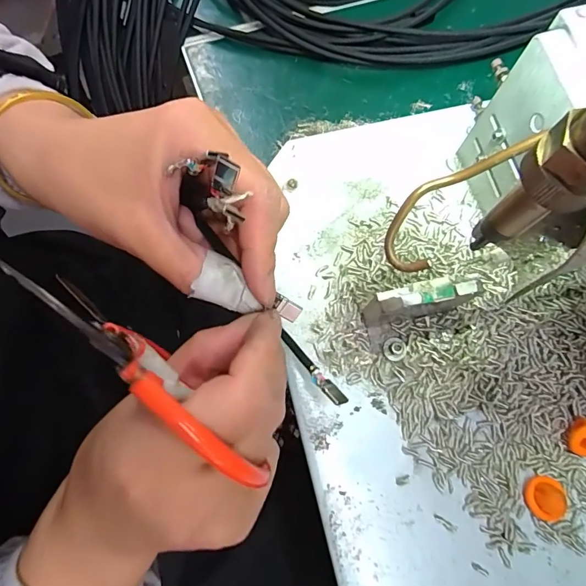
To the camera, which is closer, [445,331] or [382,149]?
[445,331]

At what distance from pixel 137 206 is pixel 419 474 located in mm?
180

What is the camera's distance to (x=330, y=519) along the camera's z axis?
199 millimetres

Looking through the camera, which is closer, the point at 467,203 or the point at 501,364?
the point at 501,364

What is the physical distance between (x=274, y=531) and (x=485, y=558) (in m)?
0.270

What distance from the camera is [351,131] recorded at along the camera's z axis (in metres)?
0.258

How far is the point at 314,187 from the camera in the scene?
0.248m

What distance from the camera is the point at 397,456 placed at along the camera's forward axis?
8.17 inches

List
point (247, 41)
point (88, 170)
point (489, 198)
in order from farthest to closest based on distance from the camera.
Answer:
point (247, 41) → point (489, 198) → point (88, 170)

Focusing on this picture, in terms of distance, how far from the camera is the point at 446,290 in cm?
18.8

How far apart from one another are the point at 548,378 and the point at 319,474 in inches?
5.12

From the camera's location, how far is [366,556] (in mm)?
195

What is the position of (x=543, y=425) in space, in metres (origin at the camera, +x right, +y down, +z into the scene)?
(0.129, 0.068, 0.212)

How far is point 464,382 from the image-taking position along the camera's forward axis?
0.216 meters

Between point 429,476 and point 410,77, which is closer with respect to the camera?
point 429,476

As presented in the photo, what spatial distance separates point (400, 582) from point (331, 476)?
56 millimetres

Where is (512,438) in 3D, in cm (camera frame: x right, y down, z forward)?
(11.2, 7.4, 21.0)

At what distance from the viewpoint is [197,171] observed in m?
0.147

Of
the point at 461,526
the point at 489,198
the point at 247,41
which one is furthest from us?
the point at 247,41

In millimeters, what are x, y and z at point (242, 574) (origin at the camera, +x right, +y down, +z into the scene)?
(-46, 259, 380)

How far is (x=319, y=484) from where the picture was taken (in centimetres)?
20.3

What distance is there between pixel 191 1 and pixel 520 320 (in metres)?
0.318

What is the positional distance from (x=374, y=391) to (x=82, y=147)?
17.3cm
